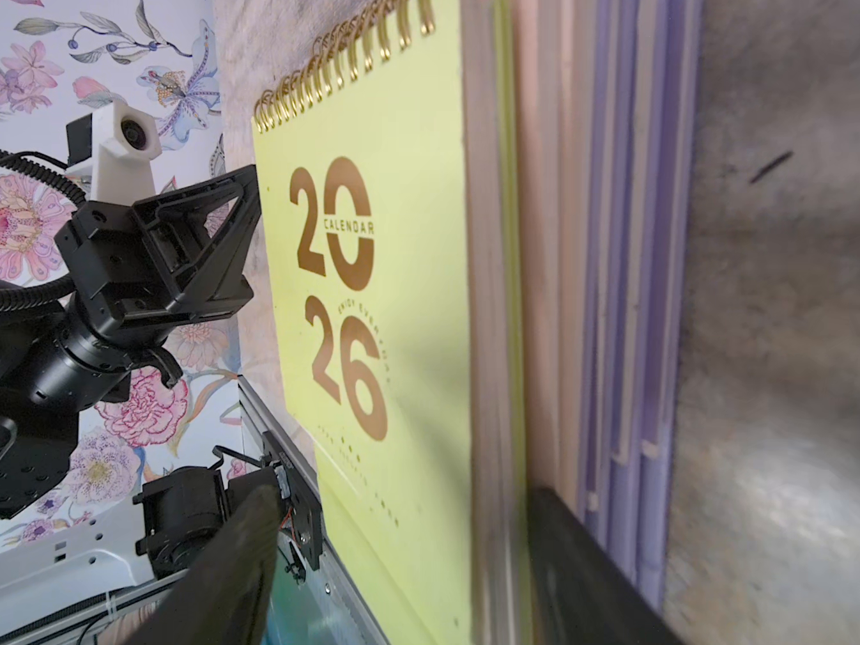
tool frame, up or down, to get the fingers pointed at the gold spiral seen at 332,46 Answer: up
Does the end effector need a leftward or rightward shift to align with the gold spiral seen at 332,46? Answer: left
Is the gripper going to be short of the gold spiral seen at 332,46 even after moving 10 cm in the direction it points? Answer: no
